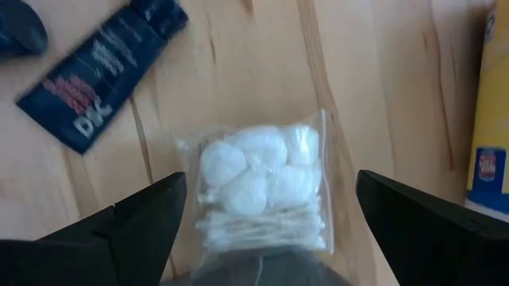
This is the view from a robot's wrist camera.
- Gripper-to-dark blue tube at [99, 75] alignment offset, please. Answer in metres.
= left: 0.095, up: 0.040
- Compute the distance along the gripper's forward axis from the finger tips to the dark blue tube at [99, 75]. Answer in metres.
= 0.049
